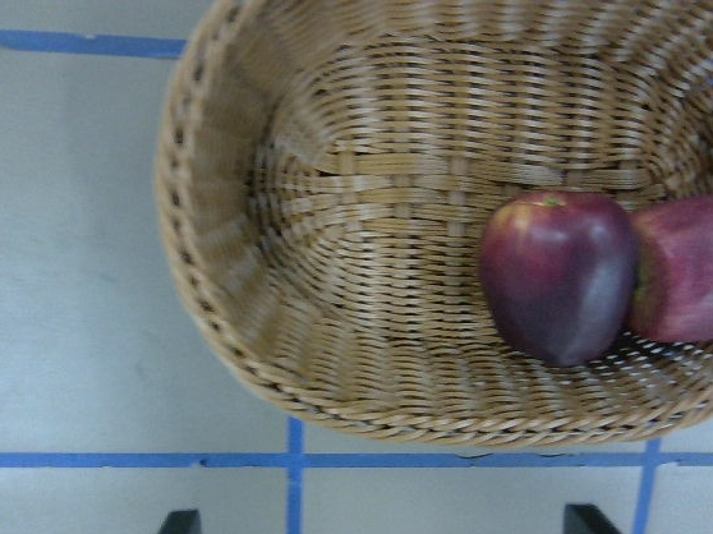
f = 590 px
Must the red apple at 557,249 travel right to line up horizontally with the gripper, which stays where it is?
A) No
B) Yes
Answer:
A
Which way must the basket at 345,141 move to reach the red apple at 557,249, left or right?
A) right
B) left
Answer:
A
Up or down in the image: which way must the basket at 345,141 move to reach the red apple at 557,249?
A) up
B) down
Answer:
B
